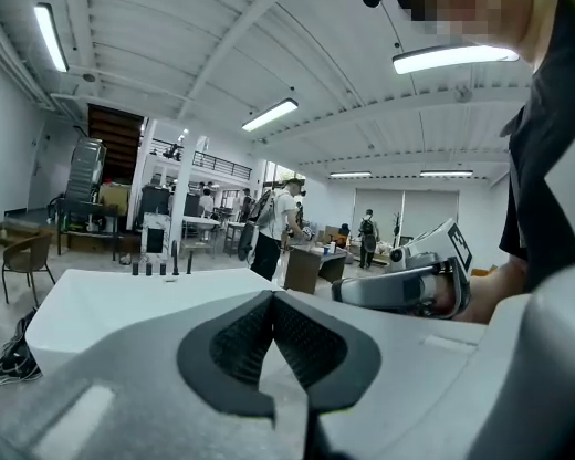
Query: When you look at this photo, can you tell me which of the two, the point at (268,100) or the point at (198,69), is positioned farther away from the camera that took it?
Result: the point at (268,100)
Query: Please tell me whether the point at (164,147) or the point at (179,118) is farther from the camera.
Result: the point at (164,147)
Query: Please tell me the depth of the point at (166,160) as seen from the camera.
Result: approx. 2.8 m
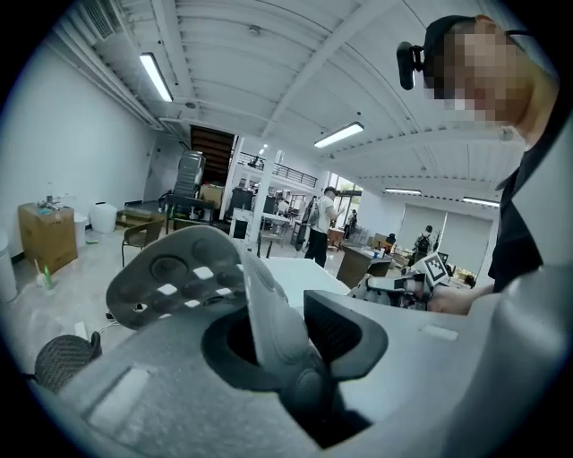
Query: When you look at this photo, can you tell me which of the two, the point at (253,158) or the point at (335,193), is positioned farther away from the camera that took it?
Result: the point at (253,158)
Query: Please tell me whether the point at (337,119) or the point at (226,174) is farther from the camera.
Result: the point at (226,174)
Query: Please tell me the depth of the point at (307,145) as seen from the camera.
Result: approx. 3.3 m
